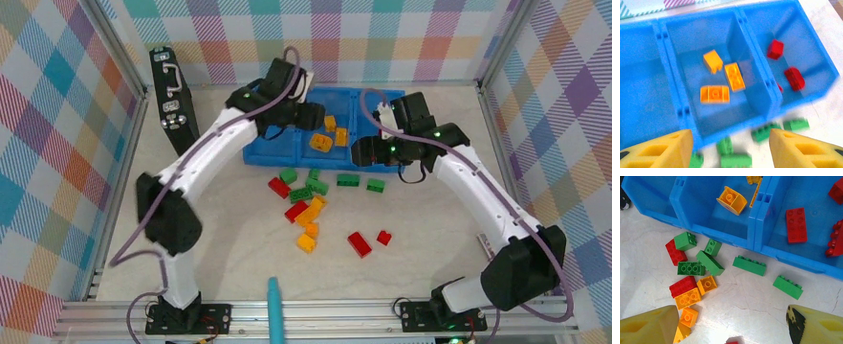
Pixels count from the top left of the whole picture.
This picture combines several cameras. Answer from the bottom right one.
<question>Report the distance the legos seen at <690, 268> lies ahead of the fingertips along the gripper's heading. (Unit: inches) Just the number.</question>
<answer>9</answer>
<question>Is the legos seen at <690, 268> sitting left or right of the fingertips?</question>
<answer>left</answer>
